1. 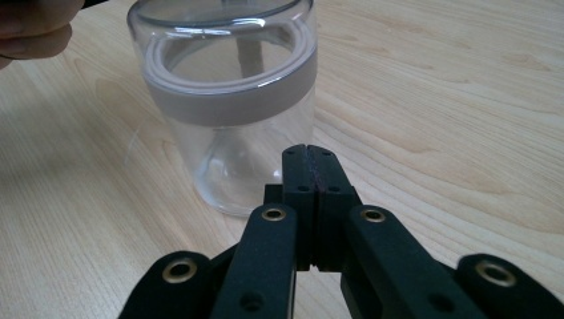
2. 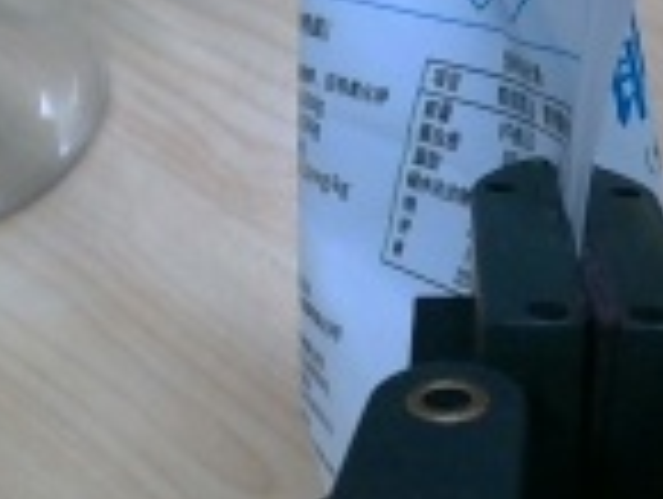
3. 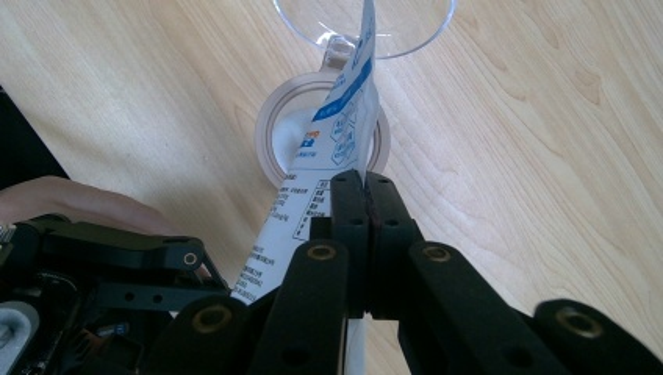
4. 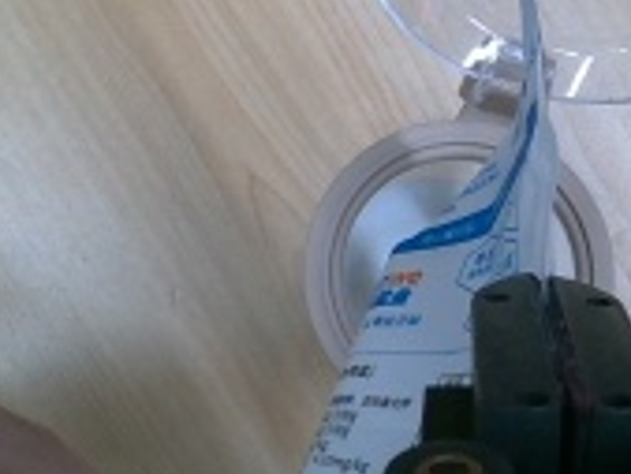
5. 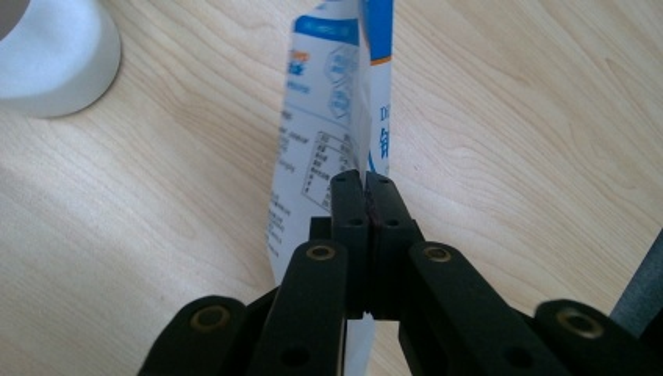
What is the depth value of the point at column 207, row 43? Roughly 20.8 cm.
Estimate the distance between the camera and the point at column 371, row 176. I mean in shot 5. Roughly 12.1 cm.
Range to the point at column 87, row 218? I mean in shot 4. Roughly 30.2 cm.
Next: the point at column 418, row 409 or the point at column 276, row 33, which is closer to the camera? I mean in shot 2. The point at column 418, row 409.
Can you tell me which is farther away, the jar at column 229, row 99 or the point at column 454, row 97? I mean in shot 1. The point at column 454, row 97.
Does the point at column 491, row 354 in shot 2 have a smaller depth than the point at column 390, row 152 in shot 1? Yep.
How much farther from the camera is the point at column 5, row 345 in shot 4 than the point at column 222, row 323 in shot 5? 24.0 cm.
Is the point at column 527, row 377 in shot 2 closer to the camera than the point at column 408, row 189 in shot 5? Yep.
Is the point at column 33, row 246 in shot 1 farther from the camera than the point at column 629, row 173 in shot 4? Nope.
